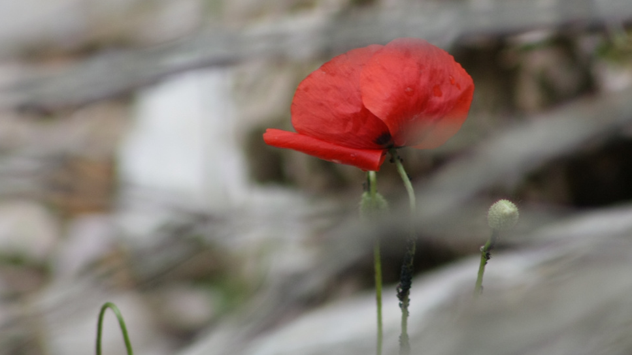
### Which is of larger size, the red petal located at [326, 149] or the red poppy flower?
the red poppy flower

